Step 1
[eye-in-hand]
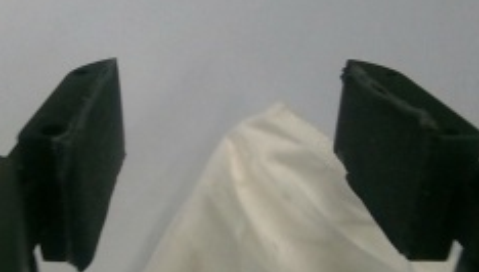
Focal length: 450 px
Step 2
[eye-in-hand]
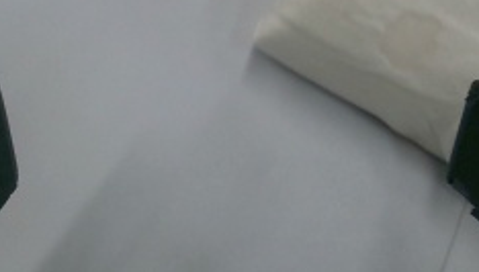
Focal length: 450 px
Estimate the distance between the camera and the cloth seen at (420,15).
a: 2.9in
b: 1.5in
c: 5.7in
c
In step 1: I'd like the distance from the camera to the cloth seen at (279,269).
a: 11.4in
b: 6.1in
b
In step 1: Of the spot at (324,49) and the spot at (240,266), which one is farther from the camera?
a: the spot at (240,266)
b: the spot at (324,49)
b
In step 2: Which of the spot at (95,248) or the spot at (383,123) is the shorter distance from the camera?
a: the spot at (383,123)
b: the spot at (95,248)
b
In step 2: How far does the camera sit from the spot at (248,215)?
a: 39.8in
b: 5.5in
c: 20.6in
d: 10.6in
b
